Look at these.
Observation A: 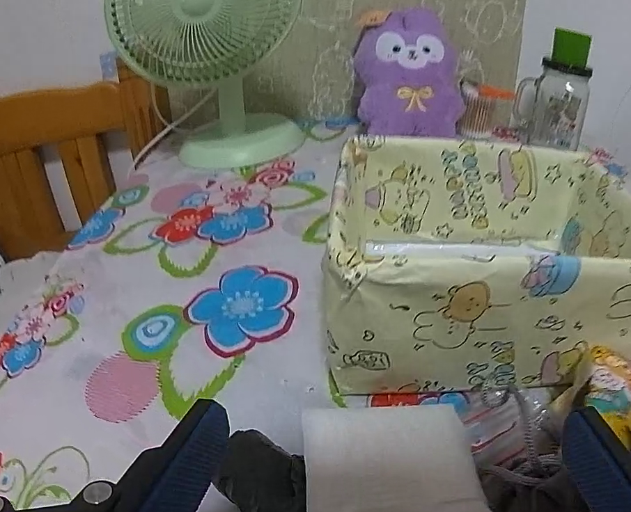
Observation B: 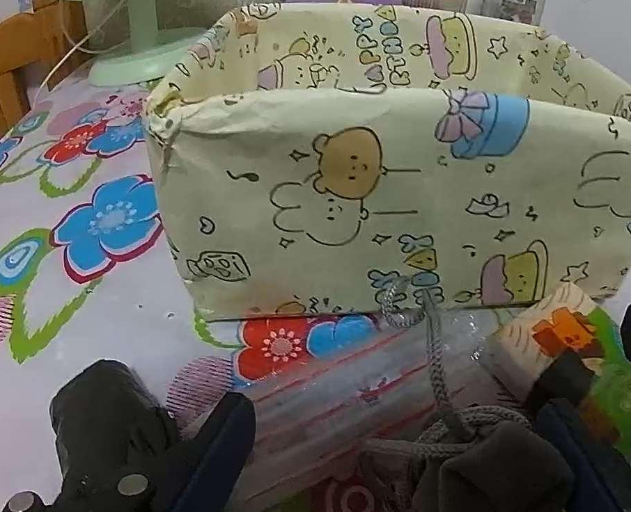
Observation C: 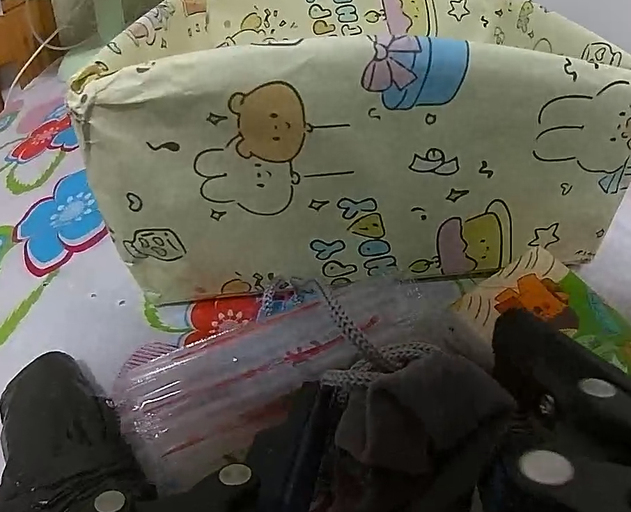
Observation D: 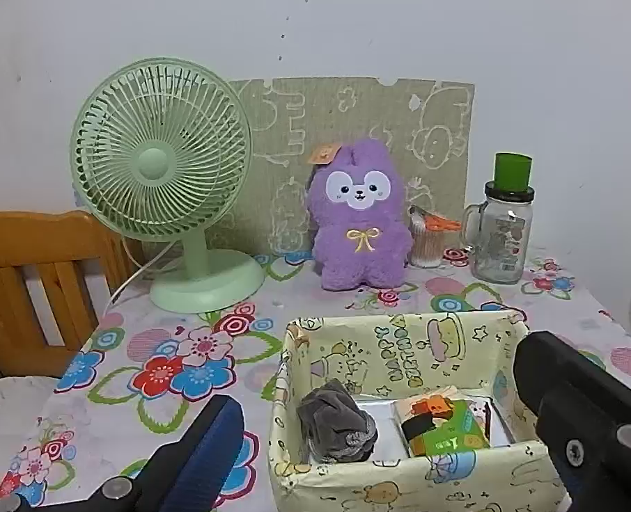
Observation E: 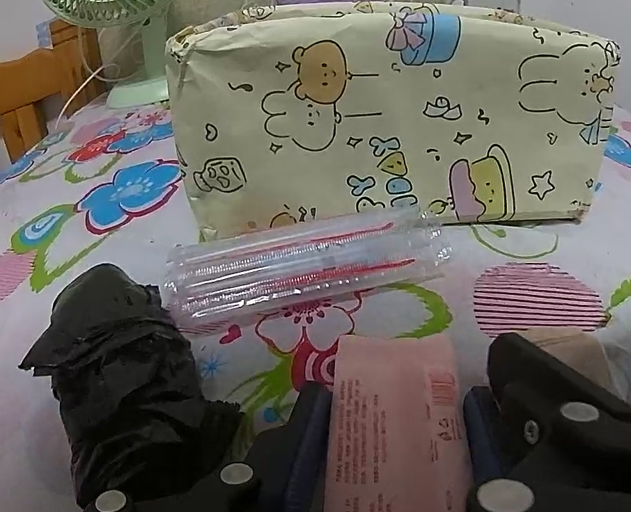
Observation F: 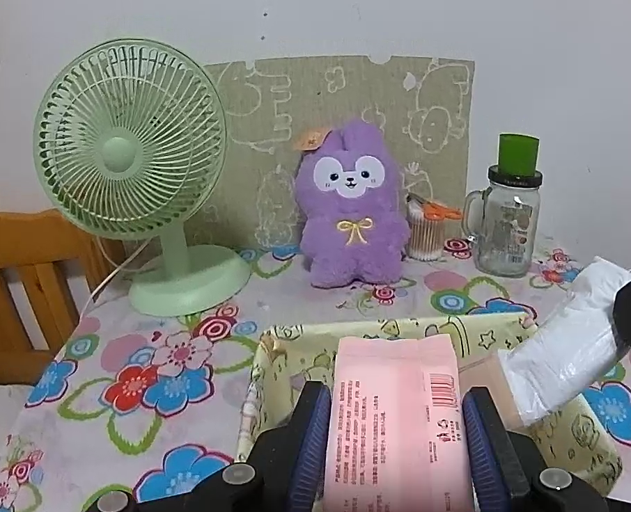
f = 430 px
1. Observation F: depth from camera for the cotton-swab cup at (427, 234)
about 22.7 inches
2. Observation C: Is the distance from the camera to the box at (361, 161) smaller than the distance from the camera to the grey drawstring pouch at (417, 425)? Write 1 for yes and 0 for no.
0
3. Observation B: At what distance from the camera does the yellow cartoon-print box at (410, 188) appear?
about 5.0 inches
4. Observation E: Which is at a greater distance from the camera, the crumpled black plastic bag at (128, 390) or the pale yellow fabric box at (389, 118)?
the pale yellow fabric box
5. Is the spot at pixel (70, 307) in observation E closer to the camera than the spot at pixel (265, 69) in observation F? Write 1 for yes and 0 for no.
1
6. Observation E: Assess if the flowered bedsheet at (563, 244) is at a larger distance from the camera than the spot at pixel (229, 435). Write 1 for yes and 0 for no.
1
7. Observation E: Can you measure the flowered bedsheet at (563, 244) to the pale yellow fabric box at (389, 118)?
about 4.1 inches
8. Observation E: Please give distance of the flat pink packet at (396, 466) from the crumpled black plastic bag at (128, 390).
about 2.8 inches
